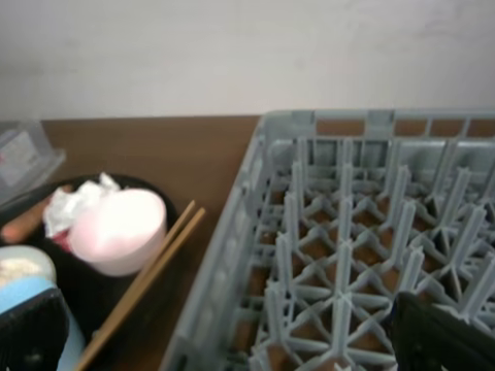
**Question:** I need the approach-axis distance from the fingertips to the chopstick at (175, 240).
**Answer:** 0.280 metres.

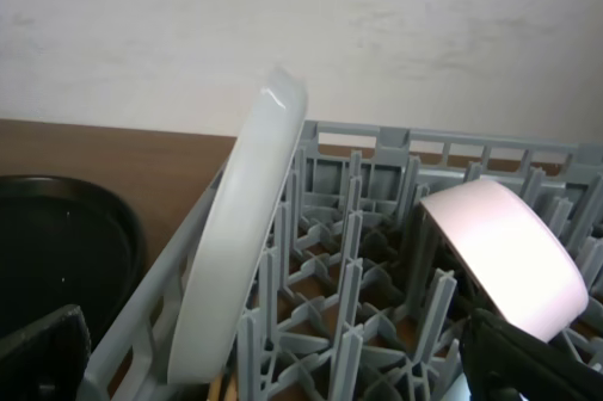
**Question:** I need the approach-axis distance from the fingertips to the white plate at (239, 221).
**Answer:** 0.050 metres.

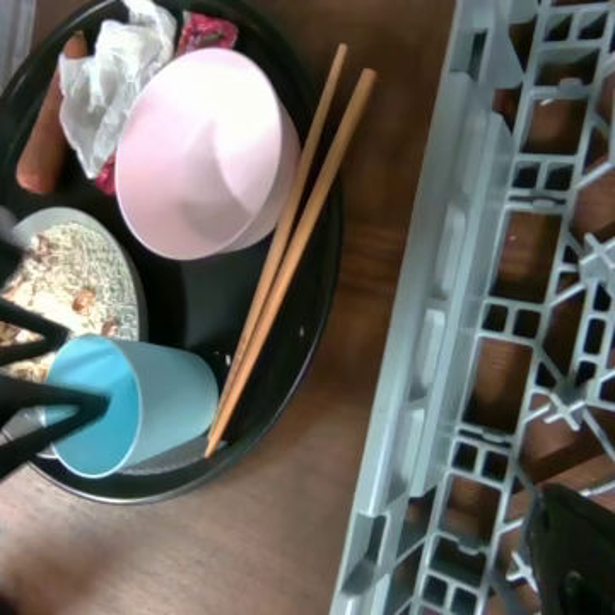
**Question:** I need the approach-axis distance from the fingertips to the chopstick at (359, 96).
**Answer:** 0.236 metres.

